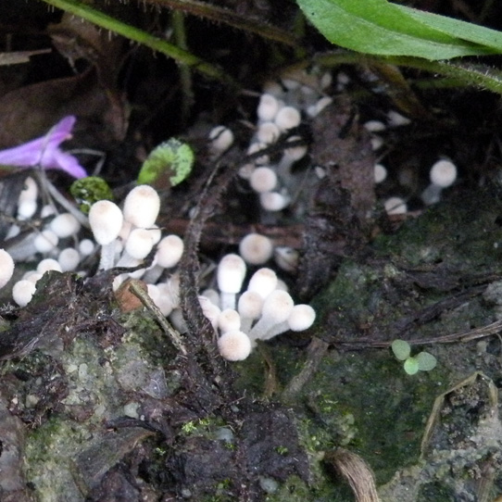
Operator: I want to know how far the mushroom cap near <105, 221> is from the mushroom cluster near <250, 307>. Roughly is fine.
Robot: roughly 0.02 metres
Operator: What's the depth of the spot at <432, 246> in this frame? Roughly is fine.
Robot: roughly 0.13 metres
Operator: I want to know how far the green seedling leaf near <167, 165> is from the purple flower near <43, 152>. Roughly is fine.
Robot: roughly 0.02 metres
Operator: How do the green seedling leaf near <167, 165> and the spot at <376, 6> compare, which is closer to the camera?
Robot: the spot at <376, 6>
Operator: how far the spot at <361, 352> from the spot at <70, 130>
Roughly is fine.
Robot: roughly 0.05 metres
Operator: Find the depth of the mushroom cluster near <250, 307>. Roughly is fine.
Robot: roughly 0.13 metres
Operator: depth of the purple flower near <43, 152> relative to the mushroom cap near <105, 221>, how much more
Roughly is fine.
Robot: roughly 0.02 metres
